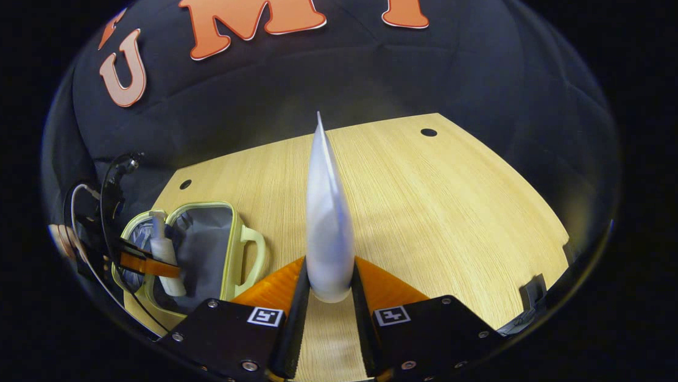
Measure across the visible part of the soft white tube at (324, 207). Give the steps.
Physical span ~ 2.4 cm
Endpoints: (306, 207), (348, 207)
Span in the image = 348 - 306 = 42 px
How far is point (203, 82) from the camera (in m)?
0.415
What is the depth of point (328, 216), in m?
0.102
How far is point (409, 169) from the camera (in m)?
0.459
